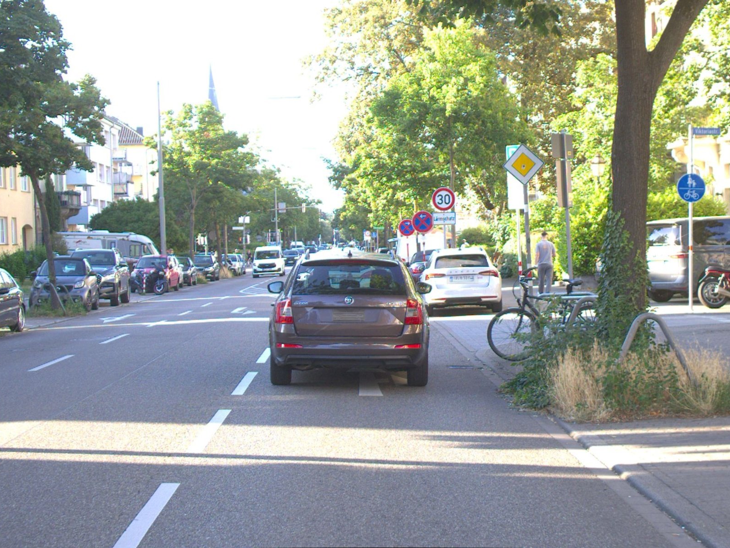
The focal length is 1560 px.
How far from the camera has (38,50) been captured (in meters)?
28.4

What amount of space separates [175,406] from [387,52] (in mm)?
46596

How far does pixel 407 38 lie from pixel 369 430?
47.4 meters

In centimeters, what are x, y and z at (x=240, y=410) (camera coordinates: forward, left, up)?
(1445, 115, -126)

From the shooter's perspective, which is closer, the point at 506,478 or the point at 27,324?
the point at 506,478

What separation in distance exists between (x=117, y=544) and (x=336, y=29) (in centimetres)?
5868

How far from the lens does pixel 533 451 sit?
11751mm

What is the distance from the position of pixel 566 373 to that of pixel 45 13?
1771 centimetres

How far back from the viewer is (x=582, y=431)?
42.5ft

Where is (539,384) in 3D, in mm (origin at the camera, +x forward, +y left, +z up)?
(16417, -1831, -1150)

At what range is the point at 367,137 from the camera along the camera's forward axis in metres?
61.2

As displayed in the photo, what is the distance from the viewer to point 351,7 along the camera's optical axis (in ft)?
212

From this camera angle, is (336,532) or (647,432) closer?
(336,532)

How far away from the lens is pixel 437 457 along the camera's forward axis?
11499 mm

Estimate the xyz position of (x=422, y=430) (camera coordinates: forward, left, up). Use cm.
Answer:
(1308, -48, -130)

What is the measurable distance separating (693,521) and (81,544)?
11.0ft

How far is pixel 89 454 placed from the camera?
11435 millimetres

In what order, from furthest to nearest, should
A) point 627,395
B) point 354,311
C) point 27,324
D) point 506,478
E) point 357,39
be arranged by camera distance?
1. point 357,39
2. point 27,324
3. point 354,311
4. point 627,395
5. point 506,478

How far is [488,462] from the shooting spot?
11.1m

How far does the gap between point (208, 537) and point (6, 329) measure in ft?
78.2

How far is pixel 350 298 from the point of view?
15932 mm

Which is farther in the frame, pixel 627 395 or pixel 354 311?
pixel 354 311

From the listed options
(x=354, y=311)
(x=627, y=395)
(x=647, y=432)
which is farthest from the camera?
(x=354, y=311)
